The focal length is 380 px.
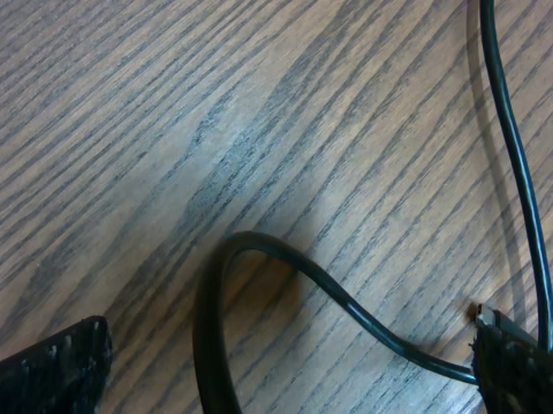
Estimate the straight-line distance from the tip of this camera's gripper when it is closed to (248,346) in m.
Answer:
0.04

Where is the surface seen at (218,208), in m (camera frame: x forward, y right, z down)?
(0.131, -0.020, 0.001)

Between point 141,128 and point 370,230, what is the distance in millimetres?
88

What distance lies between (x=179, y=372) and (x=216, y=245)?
1.72 inches

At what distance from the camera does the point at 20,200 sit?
0.12m

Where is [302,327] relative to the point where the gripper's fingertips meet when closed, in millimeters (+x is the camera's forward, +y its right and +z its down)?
(36, 5, 8)

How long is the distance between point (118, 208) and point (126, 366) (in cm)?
5.2

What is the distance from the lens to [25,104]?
0.417 ft

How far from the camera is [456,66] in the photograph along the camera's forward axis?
0.14 m

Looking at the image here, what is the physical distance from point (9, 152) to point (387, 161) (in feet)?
0.42

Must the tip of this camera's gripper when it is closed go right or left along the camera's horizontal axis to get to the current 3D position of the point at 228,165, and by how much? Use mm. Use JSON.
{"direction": "left", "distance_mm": 21}

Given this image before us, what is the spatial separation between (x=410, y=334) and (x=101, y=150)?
0.13 meters

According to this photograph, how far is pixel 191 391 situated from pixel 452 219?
0.11 metres

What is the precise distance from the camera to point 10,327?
123 mm

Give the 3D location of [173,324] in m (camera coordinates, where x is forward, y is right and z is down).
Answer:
(0.127, -0.034, 0.040)

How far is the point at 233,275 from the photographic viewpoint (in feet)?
0.43

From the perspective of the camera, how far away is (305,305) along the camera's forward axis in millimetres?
131

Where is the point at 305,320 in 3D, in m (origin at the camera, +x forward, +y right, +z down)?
(0.131, 0.011, 0.040)

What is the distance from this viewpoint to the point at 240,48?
0.14 meters

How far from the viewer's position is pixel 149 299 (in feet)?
0.42

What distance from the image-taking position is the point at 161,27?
0.13 m

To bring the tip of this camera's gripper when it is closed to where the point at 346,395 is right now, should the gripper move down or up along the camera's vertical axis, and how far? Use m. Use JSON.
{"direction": "down", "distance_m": 0.033}
